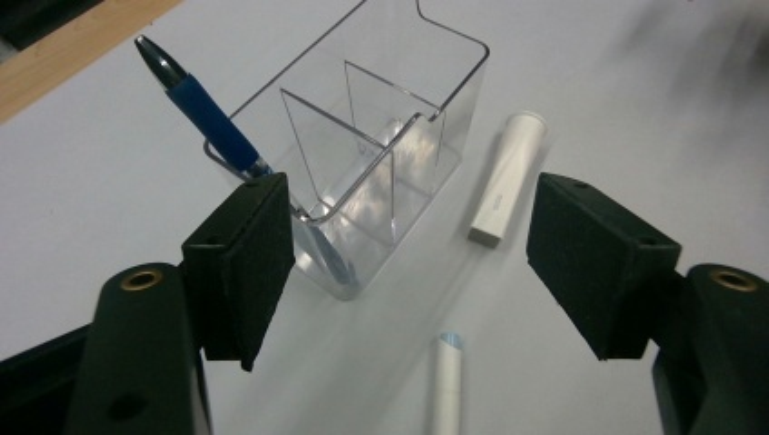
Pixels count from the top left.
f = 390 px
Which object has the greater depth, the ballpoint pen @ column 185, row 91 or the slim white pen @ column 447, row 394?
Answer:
The slim white pen lies farther out.
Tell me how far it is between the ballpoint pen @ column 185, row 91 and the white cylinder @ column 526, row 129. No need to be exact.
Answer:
It comes to 19 centimeters.
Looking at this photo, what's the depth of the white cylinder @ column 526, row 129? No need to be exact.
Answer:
Maybe 24 centimeters.
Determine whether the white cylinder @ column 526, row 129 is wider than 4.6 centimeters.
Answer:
No.
